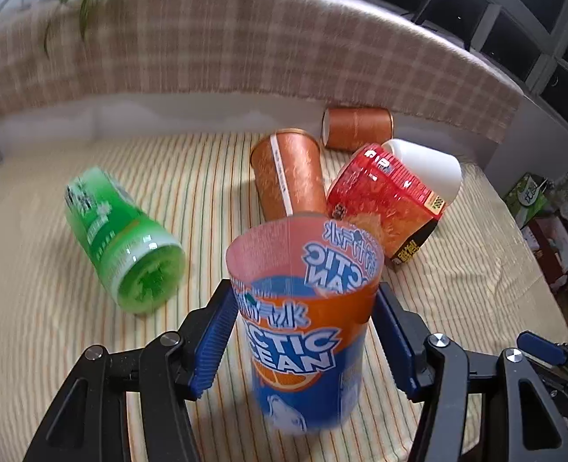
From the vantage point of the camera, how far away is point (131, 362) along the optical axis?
0.245ft

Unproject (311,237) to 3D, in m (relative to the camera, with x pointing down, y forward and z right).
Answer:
(0.003, 0.113, 0.011)

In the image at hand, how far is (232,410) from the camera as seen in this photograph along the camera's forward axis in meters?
0.160

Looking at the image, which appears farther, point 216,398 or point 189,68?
point 189,68

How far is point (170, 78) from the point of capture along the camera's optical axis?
254 mm

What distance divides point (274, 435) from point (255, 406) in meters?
0.026

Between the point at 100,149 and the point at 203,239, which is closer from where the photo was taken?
the point at 203,239

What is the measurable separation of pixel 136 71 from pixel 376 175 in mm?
278

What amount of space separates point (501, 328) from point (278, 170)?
0.313 m

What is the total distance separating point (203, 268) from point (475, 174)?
0.469 m

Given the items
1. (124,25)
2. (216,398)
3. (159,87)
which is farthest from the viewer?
(159,87)

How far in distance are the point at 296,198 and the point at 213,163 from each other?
0.429 ft

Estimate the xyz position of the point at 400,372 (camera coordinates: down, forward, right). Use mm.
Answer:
(47, 74, 37)

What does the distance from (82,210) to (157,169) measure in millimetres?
122

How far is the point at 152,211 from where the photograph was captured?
0.798 feet

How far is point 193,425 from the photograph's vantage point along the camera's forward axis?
0.147 m

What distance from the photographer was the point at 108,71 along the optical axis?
8.75 inches

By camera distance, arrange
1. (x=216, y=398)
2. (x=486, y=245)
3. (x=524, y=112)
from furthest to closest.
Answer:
1. (x=524, y=112)
2. (x=486, y=245)
3. (x=216, y=398)

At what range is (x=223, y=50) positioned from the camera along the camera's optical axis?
243mm

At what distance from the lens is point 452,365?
61mm

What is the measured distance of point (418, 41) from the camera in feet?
0.832

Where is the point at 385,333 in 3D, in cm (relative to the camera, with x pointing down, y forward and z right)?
(3.8, 9.2, 3.7)

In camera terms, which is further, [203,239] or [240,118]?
[240,118]
